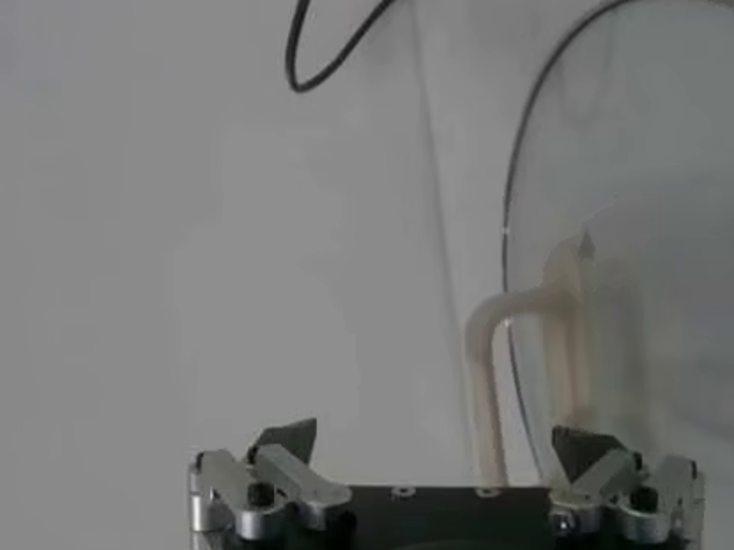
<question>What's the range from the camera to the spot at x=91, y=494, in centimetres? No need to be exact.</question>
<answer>51 cm.</answer>
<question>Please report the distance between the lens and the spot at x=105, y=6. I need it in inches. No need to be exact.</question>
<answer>19 in.</answer>
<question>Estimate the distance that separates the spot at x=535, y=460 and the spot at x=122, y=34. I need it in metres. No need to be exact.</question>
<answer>0.45 m.</answer>
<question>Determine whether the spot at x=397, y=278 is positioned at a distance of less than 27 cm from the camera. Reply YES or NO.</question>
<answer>NO.</answer>
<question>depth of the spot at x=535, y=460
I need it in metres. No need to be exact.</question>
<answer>0.36 m.</answer>
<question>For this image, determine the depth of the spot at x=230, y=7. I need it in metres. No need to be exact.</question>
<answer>0.48 m.</answer>
